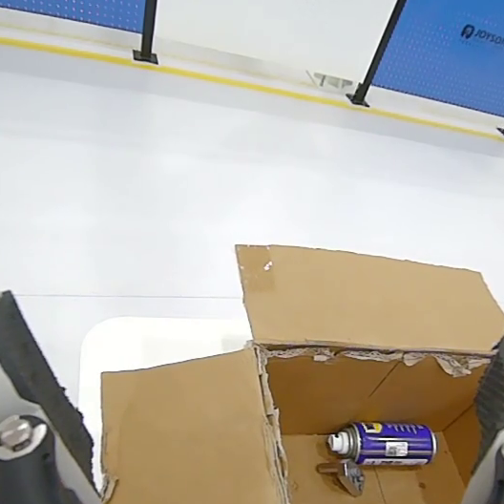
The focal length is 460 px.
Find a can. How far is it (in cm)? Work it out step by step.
Pixel: (367, 443)
Endpoints: (327, 442), (435, 444)
Size in pixels = √((435 - 327)² + (444 - 442)²) = 108 px
Actual size ≈ 12.0 cm
Depth = focal length × actual size / size in pixels = 460 × 12.0 / 108 = 51.1 cm
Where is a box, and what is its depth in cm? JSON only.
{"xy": [215, 451], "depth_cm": 31.4}
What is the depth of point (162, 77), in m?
2.573
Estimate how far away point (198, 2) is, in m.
2.536
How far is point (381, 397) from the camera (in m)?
0.472
